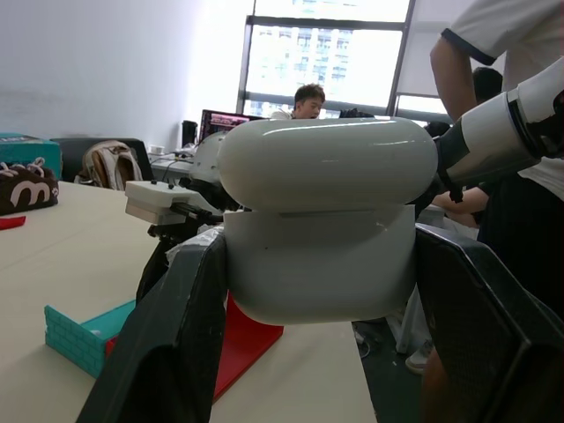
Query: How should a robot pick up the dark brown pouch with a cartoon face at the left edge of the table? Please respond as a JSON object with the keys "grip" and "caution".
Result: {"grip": "Grasp the pouch gently across its sides and lift it straight up.", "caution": "It appears soft, so avoid squeezing it hard, and keep clear of the items beside it."}
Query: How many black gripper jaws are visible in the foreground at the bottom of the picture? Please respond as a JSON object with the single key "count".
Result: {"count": 2}
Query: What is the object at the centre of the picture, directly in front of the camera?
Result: It is a glossy white object with rounded edges, made up of an upper and a lower part.
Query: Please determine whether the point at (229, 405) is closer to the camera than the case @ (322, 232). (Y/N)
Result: N
